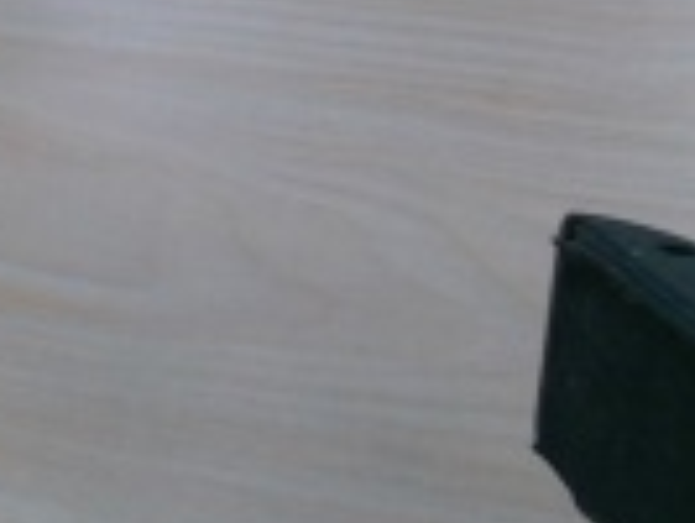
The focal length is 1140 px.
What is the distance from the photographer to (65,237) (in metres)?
0.20

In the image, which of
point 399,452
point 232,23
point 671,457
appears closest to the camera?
point 671,457

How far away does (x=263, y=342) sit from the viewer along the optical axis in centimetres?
18.1

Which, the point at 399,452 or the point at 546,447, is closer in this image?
the point at 546,447

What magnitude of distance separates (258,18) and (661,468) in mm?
165

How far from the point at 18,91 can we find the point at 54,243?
0.147 ft

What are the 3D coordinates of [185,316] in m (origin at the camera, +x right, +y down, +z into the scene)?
(-0.027, 0.009, 0.185)

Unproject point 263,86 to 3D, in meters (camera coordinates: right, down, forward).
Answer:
(-0.017, -0.034, 0.223)

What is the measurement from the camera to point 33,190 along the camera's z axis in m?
0.20

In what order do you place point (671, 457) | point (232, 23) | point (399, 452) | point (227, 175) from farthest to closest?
point (232, 23) > point (227, 175) > point (399, 452) > point (671, 457)

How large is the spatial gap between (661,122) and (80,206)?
10.3 cm

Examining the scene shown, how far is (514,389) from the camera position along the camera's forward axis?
6.92 inches

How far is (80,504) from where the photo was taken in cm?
16.2

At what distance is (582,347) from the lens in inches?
4.00

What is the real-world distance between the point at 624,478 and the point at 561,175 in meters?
0.11

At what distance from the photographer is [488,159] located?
0.679 feet

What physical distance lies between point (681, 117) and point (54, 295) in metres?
0.11

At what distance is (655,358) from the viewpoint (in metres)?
0.09

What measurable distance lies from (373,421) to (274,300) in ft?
0.09

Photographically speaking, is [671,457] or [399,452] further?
[399,452]

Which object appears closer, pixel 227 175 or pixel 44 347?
pixel 44 347

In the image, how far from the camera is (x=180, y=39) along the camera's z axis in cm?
23.3

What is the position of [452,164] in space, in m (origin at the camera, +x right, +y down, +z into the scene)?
(0.017, -0.017, 0.207)
